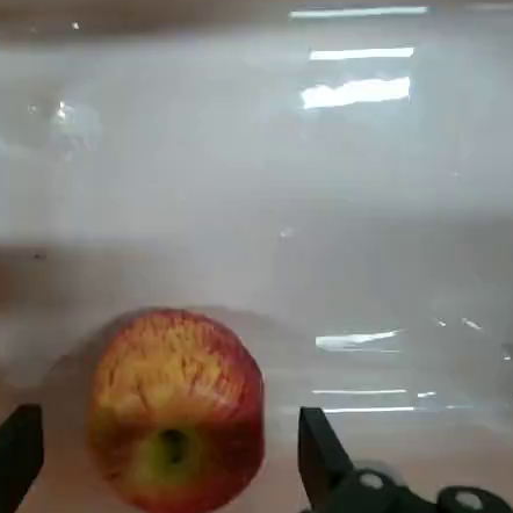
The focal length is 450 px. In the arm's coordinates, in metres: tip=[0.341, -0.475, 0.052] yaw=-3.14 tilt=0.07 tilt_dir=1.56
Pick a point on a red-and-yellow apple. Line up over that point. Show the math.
Red-and-yellow apple: pixel (175, 411)
Spot straight below the gripper: (173, 414)
Error right in the picture ~ 0.002 m
Error up in the picture ~ 0.008 m
Picture right, in the arm's axes = (cos(yaw), sin(yaw)) = (cos(-3.14), sin(-3.14)) = (-1.000, -0.002)
Picture up, in the arm's axes = (-sin(yaw), cos(yaw)) = (0.002, -1.000)
Move = error right * picture right + error up * picture up = 0.002 * (-1.000, -0.002) + 0.008 * (0.002, -1.000) = (-0.002, -0.008) m
Goal = tip + move = (0.341, -0.475) + (-0.002, -0.008) = (0.339, -0.483) m
Distance to move = sqrt((-0.002)**2 + (-0.008)**2) = 0.008 m
Lined up before the move (within 0.02 m)? 0.008 < 0.02, so yes
